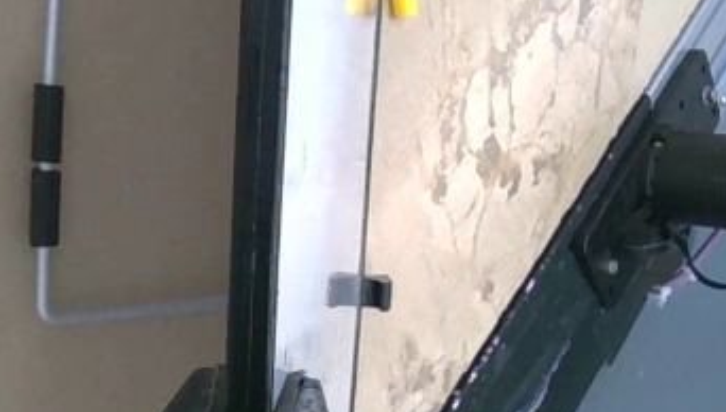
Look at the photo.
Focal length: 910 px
Depth of the spot at pixel (274, 376) from the viewer? In centimeters, please.
Answer:
11.5
distance from the spot at pixel (521, 391) to the spot at pixel (455, 194)? In centimeters, please.
Answer:
14.5
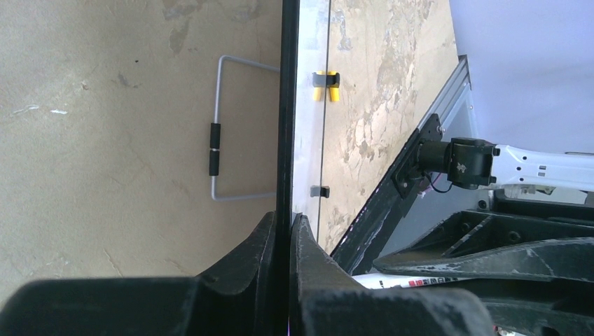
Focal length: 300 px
Depth of the spot at pixel (493, 262) from the viewer? In centimeters, please.
Answer:
14.7
distance from the spot at pixel (171, 87) to the spot at pixel (385, 262)? In centimeters, please.
Answer:
24.1
